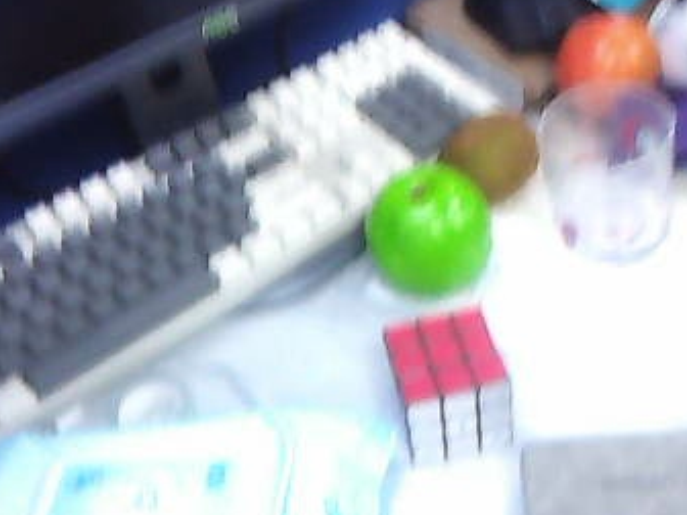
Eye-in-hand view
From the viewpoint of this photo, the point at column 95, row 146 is 65.8 cm away.
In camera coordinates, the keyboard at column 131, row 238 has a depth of 60.6 cm.
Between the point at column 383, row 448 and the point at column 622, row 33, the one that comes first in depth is the point at column 383, row 448.
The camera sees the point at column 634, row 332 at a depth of 53.5 cm.
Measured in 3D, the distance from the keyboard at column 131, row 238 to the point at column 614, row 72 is 34.1 cm.
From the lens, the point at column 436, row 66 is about 69.2 cm away.
